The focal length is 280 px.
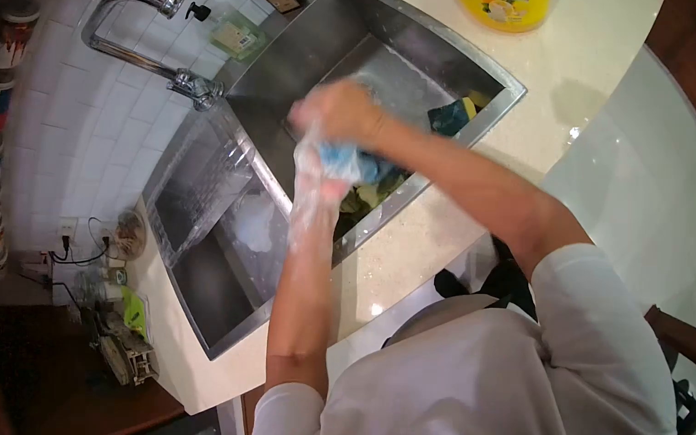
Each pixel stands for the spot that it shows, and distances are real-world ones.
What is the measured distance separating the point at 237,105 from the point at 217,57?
26.5 cm

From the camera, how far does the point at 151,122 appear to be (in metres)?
0.539

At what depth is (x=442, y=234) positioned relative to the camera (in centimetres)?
35.8

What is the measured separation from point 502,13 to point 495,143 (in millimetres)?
191

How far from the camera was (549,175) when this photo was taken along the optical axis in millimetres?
305

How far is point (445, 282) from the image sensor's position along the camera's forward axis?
1198 millimetres

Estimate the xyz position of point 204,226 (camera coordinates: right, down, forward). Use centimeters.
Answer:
(-30.2, 2.0, 54.2)

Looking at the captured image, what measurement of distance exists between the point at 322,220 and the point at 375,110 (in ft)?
0.496

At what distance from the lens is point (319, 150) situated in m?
0.348

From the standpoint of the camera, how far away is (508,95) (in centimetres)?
31.8

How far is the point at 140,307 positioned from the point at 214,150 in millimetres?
537

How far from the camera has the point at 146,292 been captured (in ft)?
2.134

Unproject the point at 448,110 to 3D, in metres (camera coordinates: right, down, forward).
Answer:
(0.194, -0.202, 0.489)

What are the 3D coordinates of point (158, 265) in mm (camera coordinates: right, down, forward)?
(-499, 132, 616)

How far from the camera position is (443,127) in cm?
50.7

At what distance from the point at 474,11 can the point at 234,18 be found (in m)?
0.435

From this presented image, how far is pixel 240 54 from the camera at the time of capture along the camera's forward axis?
510 mm
